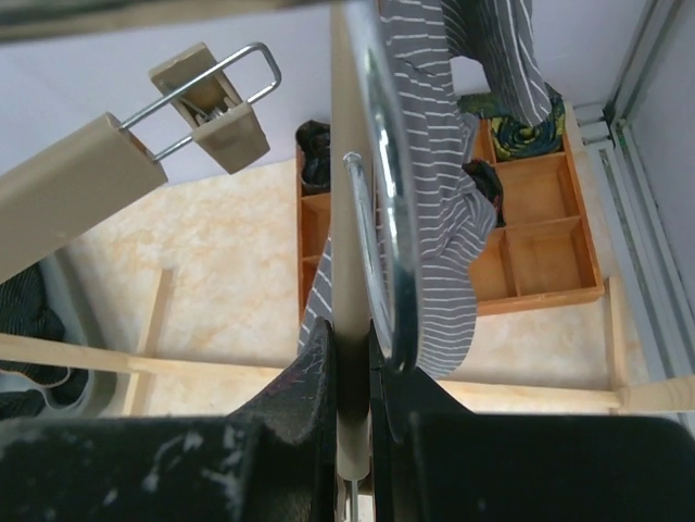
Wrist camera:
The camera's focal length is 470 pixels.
- pixel 370,301 / pixel 608,127 distance (centimeters): 63.3
- pixel 88,351 distance from lens (centimeters): 55.0
- larger camera distance pixel 92,220 or pixel 302,161: pixel 302,161
- camera-to-pixel 370,301 distance (centimeters): 11.9
- depth of pixel 121,297 (centimeters): 70.8
